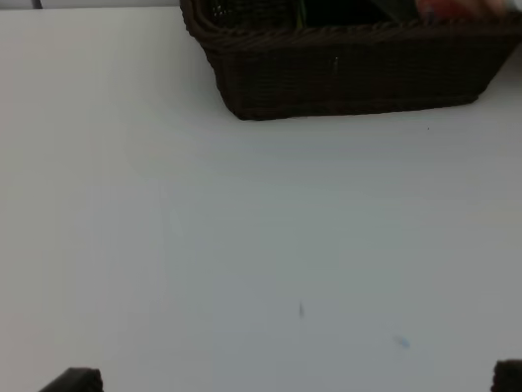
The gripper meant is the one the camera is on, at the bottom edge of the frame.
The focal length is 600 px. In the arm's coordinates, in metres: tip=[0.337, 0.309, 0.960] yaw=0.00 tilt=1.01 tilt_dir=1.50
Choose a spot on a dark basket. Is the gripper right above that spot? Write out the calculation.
Dark basket: at (355, 70)
Spot straight below the gripper: below the picture
Gap right in the picture ~ 0.082 m
Gap up in the picture ~ 0.344 m
Picture right, in the arm's axes = (cos(yaw), sin(yaw)) = (cos(0.00), sin(0.00)) = (1.000, 0.000)
Picture up, in the arm's axes = (-sin(yaw), cos(yaw)) = (0.000, 1.000)
Move = gap right * picture right + gap up * picture up = 0.082 * (1.000, 0.000) + 0.344 * (0.000, 1.000) = (0.082, 0.344) m
Target = tip + move = (0.337, 0.309) + (0.082, 0.344) = (0.419, 0.653) m
Distance to move = sqrt(0.082**2 + 0.344**2) = 0.354 m
Lined up (within 0.02 m)? 0.354 >= 0.02, so no
